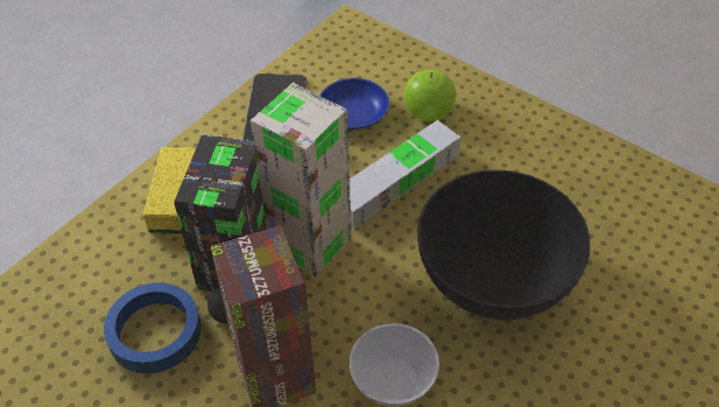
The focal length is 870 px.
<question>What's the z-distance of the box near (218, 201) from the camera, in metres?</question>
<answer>roughly 0.887 m</answer>
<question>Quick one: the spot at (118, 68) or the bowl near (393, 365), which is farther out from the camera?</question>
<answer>the spot at (118, 68)</answer>
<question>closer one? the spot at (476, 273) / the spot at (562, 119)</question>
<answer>the spot at (476, 273)</answer>
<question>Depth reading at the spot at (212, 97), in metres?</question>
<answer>roughly 2.559 m</answer>
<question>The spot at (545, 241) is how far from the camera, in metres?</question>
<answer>roughly 1.019 m</answer>
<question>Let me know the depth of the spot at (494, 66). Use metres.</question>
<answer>roughly 2.635 m</answer>
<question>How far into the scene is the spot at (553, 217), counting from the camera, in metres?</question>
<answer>roughly 1.011 m</answer>
